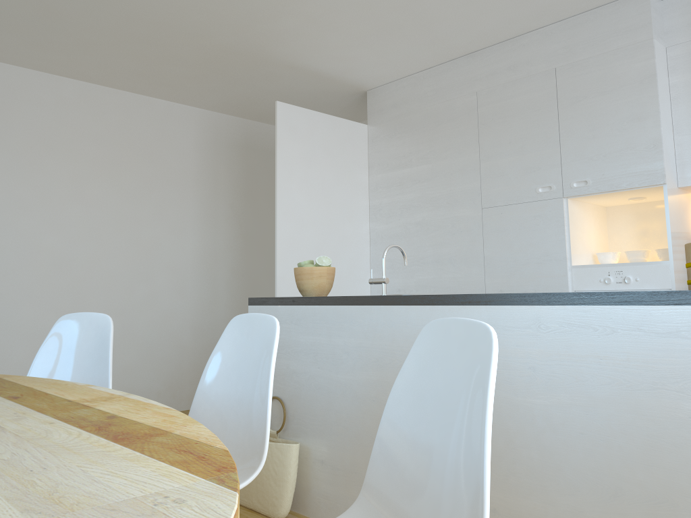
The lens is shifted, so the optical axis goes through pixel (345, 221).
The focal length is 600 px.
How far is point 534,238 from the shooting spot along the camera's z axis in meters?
3.88

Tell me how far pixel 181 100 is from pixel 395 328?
3727 millimetres

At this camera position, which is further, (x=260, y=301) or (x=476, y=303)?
(x=260, y=301)

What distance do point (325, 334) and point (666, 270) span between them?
2.01 m

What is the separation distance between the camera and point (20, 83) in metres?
4.49

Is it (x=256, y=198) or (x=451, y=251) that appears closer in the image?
(x=451, y=251)

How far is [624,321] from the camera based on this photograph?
1.69 m

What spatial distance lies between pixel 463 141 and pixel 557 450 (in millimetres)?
2855

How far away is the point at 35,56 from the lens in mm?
4321

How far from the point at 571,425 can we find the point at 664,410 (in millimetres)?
274

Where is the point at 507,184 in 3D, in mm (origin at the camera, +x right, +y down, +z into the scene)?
(1102, -250, 4056)

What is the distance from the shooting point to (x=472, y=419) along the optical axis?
1.05 meters

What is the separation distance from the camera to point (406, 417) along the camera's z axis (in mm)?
1246

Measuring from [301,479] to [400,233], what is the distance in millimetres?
2415

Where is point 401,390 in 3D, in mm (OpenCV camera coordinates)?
(120, 361, 1276)

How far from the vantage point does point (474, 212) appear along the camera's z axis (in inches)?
167

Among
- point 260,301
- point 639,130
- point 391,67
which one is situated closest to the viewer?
point 260,301

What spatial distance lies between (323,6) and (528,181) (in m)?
1.73

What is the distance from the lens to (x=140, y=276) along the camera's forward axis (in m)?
4.98

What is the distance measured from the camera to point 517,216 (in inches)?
157

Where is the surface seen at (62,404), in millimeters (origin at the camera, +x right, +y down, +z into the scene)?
(-603, 390, 1271)

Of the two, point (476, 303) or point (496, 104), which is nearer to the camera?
point (476, 303)

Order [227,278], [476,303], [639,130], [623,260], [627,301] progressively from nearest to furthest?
[627,301] → [476,303] → [639,130] → [623,260] → [227,278]
